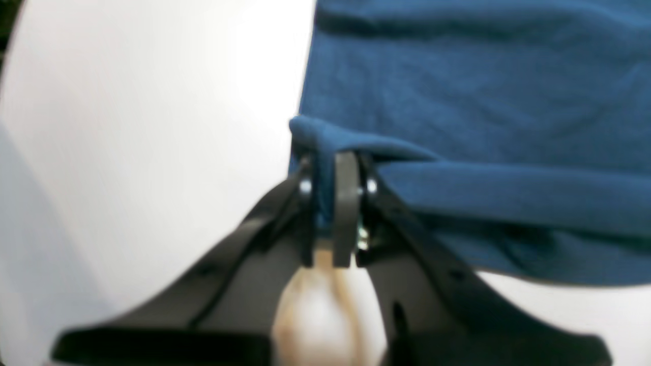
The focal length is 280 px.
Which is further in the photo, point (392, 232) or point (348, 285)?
point (348, 285)

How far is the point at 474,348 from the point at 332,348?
0.159m

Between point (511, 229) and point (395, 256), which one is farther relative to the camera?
point (511, 229)

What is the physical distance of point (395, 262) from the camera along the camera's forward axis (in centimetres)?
7.8

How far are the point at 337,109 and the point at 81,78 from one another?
177mm

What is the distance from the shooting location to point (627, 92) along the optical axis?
15.3cm

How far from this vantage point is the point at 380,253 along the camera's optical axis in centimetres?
8.9

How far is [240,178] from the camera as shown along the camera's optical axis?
0.584 feet

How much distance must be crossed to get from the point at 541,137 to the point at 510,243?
2.53 inches

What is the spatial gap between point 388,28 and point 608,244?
17.3cm

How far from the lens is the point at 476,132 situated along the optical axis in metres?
0.161

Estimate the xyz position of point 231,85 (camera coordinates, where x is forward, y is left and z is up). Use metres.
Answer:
(0.179, 0.065, 0.065)

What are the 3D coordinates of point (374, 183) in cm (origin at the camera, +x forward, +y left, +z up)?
(9.7, -1.5, 0.1)

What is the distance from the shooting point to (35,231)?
0.185 meters

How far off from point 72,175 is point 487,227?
0.265 m

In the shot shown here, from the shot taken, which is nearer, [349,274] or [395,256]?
[395,256]

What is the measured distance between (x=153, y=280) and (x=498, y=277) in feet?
0.705

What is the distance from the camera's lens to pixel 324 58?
170 mm

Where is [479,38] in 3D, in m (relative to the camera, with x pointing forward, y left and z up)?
(0.162, -0.088, 0.087)

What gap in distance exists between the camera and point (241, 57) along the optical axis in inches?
7.04

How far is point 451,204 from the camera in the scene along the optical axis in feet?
0.467
